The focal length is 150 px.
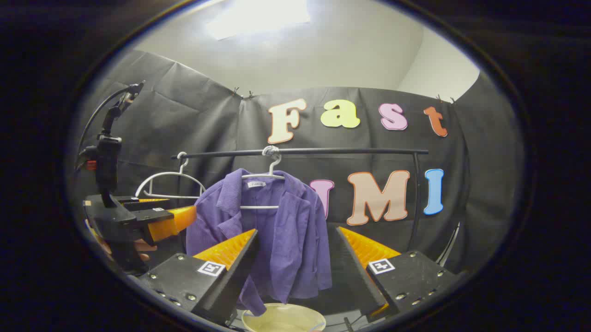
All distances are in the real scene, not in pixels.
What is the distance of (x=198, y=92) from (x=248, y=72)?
1367 mm

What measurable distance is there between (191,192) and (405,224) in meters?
1.19

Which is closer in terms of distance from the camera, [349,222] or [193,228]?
[193,228]

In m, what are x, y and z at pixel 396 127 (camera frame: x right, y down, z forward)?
(0.632, -0.306, 0.747)

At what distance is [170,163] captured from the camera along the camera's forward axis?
512 mm

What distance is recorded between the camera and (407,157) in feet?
2.19

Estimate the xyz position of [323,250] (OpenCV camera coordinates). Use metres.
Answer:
(0.096, 0.325, 0.446)

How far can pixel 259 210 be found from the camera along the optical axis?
39.4 centimetres

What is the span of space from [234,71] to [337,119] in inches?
69.97

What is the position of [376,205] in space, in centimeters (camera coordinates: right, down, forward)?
(40.7, 20.7, 65.0)

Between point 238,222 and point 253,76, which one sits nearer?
point 238,222

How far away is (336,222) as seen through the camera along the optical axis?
2.272 feet

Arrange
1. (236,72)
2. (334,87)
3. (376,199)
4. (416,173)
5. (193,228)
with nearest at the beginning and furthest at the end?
1. (193,228)
2. (416,173)
3. (376,199)
4. (334,87)
5. (236,72)

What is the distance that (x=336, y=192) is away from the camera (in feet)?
2.37

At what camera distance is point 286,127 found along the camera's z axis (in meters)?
0.89

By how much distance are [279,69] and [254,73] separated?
1.210ft

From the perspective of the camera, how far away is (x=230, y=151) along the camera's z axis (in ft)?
2.84

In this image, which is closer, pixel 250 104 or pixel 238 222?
pixel 238 222

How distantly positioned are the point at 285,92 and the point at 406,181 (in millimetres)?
1088

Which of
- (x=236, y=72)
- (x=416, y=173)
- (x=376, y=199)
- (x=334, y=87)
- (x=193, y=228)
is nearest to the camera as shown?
(x=193, y=228)

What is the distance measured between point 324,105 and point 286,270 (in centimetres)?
101.8

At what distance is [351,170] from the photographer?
728 mm

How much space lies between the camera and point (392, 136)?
0.73 m
